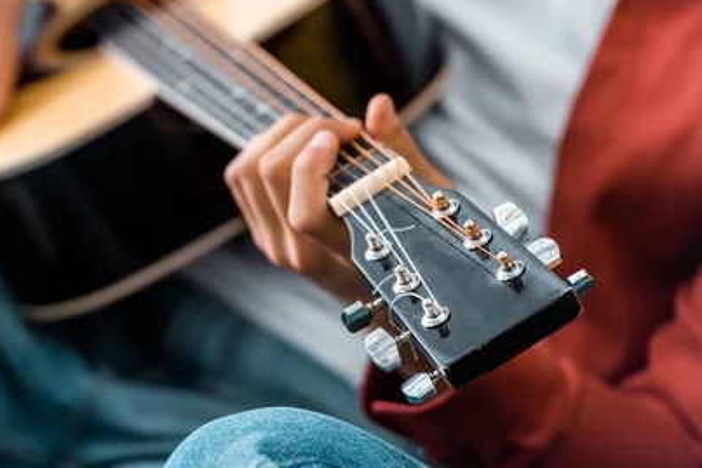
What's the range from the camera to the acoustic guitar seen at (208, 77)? About 1.20 meters.
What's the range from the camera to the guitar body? About 1.28 meters.
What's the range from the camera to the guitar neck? About 1.20 meters.
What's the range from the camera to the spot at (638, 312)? About 1.15 meters.
